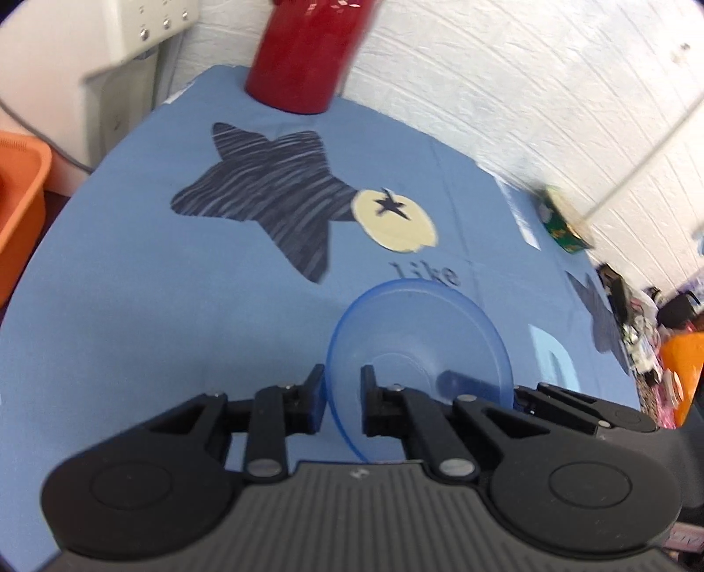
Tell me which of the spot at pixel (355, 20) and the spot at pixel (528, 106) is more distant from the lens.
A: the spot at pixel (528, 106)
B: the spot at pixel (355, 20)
A
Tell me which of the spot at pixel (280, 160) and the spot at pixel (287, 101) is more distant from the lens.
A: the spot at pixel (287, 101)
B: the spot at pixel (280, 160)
A
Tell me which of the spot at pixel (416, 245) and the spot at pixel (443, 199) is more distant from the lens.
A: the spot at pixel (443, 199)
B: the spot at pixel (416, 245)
A
